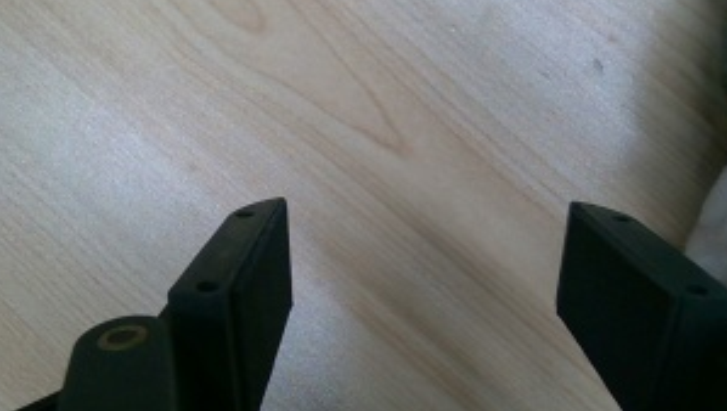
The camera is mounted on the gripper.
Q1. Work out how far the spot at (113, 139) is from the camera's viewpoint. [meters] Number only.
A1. 0.144

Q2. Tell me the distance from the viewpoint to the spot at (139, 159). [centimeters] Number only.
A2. 14.3

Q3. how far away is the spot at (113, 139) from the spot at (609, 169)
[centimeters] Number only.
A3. 13.0

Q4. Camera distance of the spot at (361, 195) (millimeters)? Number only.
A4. 139

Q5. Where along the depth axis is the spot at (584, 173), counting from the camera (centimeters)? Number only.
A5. 13.3

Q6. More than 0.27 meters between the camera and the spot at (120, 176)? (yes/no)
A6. No.

